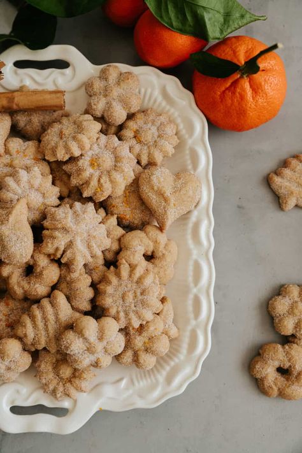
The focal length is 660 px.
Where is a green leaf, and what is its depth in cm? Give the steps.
Pixel: (213, 65)
Opposite edges: (190, 58), (236, 71)
Size in the image = sqrt((236 - 190)^2 + (71 - 58)^2) = 48 px
True size: about 3.3 cm
Depth = focal length * true size / size in the image = 660 * 3.3 / 48 = 45.4 cm
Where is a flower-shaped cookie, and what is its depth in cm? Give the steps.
Pixel: (102, 169)
Opposite edges: (72, 185), (129, 151)
Size in the image = sqrt((129 - 72)^2 + (185 - 151)^2) = 66 px
True size: about 4.4 cm
Depth = focal length * true size / size in the image = 660 * 4.4 / 66 = 44.0 cm
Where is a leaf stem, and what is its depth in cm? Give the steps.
Pixel: (253, 62)
Opposite edges: (240, 75), (280, 43)
Size in the image = sqrt((280 - 240)^2 + (75 - 43)^2) = 51 px
True size: about 3.4 cm
Depth = focal length * true size / size in the image = 660 * 3.4 / 51 = 44.0 cm
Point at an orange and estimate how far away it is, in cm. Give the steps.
Pixel: (240, 90)
Opposite edges: (215, 124), (269, 53)
Size in the image = sqrt((269 - 215)^2 + (124 - 53)^2) = 89 px
True size: about 6.3 cm
Depth = focal length * true size / size in the image = 660 * 6.3 / 89 = 46.7 cm
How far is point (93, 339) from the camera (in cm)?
42.4
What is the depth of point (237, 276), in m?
0.51
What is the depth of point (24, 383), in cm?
45.1
